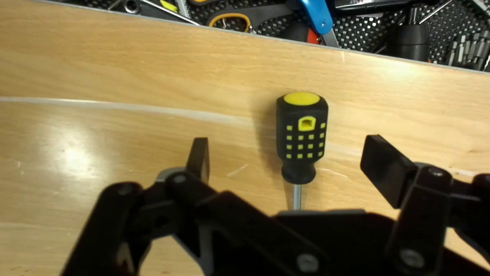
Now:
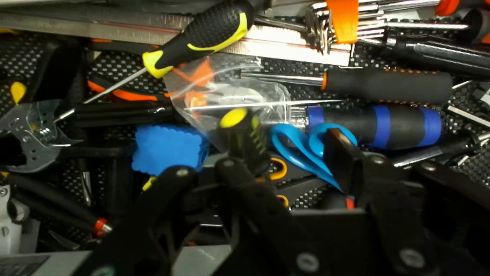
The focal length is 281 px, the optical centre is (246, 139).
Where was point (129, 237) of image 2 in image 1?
on the gripper
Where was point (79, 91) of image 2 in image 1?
out of view
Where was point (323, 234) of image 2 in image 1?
on the gripper
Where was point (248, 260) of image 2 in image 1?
on the gripper
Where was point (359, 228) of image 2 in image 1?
on the gripper
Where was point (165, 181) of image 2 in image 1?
on the gripper
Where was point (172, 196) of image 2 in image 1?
on the gripper
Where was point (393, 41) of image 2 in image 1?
out of view
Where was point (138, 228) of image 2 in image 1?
on the gripper
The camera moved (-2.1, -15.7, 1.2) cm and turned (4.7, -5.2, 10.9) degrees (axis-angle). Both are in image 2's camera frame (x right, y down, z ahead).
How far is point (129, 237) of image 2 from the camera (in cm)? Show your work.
Match in image 1: it moves with the camera, so can't triangulate
Estimated depth ≈ 8.2 cm
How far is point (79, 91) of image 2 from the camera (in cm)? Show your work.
Match in image 1: out of view, so can't triangulate
Estimated depth ≈ 29.7 cm
